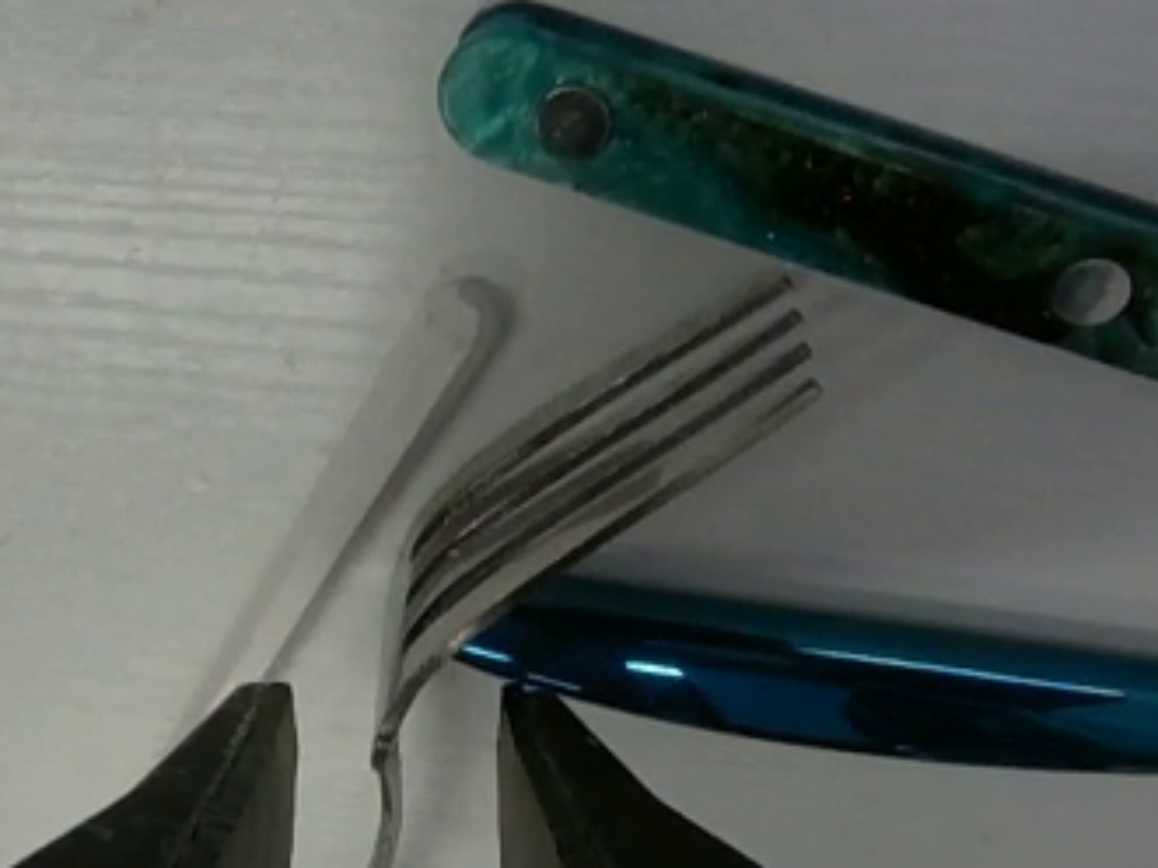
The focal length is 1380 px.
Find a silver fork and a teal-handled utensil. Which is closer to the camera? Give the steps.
Silver fork: pixel (631, 442), depth ~ 14.0 cm
Teal-handled utensil: pixel (963, 267), depth ~ 11.8 cm
Compare the depths: 11.8 < 14.0
Closer to the camera: teal-handled utensil
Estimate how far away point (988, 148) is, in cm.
11.6
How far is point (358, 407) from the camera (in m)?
0.146
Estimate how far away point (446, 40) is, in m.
0.120
